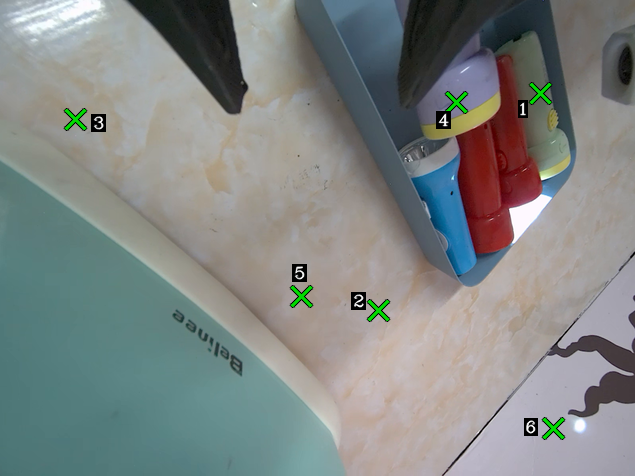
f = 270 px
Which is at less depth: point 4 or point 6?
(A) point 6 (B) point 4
(B) point 4

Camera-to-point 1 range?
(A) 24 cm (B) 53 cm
(A) 24 cm

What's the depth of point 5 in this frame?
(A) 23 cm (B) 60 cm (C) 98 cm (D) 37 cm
(A) 23 cm

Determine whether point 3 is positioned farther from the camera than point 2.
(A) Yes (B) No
(B) No

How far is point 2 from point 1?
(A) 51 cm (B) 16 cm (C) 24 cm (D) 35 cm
(C) 24 cm

